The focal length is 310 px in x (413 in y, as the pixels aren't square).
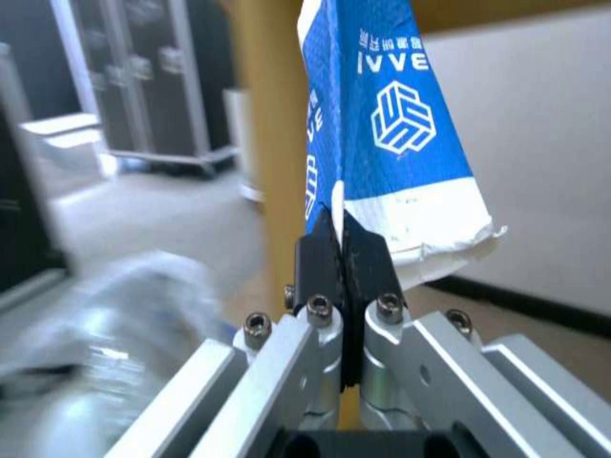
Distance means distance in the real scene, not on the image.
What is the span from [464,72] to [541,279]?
1.506 ft

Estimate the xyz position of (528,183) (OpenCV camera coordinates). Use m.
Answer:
(0.552, -0.082, 0.776)

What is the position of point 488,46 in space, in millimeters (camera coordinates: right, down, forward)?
(436, -328, 750)

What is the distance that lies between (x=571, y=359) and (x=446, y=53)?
2.097ft

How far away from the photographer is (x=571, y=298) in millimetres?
789

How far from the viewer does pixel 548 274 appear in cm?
80.5

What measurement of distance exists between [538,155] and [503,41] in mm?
222

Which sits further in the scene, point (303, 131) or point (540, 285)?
point (540, 285)

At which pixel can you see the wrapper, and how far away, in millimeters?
(389, 127), 160 millimeters

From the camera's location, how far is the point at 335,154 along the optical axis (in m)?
0.14

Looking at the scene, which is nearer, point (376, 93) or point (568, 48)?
point (376, 93)

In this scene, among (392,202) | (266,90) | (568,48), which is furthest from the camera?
(568,48)

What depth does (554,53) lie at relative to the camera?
678 mm

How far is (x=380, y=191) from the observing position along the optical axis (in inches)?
6.03

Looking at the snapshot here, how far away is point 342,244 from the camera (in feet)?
0.41

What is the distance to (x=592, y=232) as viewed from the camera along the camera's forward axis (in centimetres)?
72.2

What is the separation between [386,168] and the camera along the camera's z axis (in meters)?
0.16

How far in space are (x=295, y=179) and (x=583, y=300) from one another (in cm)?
89.0
